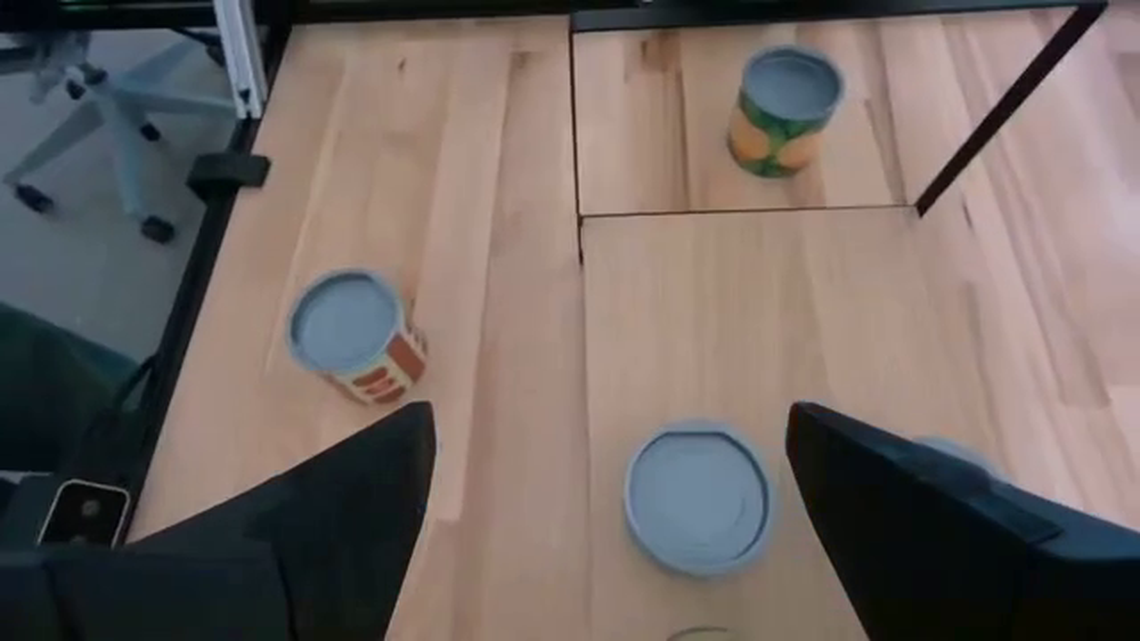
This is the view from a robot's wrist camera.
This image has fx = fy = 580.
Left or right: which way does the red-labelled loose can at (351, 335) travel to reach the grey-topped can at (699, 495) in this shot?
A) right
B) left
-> A
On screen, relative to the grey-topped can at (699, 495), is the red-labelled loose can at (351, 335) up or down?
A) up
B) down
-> A
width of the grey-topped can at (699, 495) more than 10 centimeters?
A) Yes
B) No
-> B
